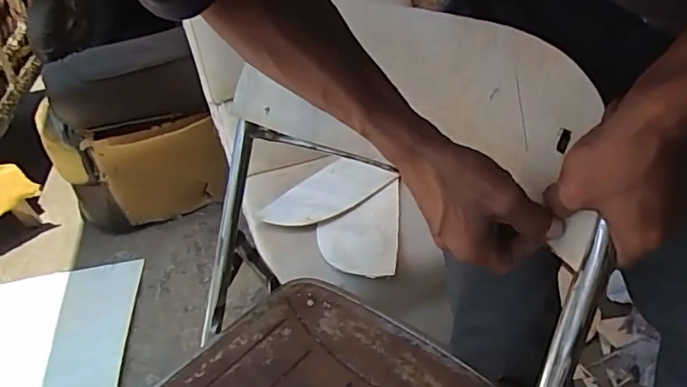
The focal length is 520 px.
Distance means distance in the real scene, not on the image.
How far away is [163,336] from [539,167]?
41.64 inches

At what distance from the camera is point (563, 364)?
1.275 feet

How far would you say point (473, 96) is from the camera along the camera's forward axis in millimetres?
466

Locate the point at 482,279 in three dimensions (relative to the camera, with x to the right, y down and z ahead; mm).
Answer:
(136, 84, 511)

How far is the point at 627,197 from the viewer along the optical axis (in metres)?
0.326

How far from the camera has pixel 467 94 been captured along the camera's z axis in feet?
1.542

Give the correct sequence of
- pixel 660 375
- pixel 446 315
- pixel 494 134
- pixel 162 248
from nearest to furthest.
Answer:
pixel 494 134 < pixel 660 375 < pixel 446 315 < pixel 162 248

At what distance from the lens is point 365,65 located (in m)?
0.396

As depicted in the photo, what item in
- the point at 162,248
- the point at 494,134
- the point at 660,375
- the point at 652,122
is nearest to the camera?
the point at 652,122

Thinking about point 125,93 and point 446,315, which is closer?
point 446,315

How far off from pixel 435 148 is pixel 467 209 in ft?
0.160

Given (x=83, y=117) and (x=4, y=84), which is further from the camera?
(x=4, y=84)

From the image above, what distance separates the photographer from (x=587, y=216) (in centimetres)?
37.1

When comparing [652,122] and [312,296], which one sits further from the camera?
[312,296]

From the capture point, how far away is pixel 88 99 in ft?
4.239

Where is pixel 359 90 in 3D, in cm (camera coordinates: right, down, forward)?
(1.2, -7.5, 38.0)

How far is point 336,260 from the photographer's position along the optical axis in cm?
91.1

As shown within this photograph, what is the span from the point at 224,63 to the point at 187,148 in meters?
0.450

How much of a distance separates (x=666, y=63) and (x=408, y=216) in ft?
2.235

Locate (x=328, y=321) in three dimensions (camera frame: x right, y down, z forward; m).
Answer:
(-0.019, 0.161, 0.656)

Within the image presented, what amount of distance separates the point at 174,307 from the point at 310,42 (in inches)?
41.62

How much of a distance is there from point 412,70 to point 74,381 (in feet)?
3.359

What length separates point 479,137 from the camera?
1.531 ft
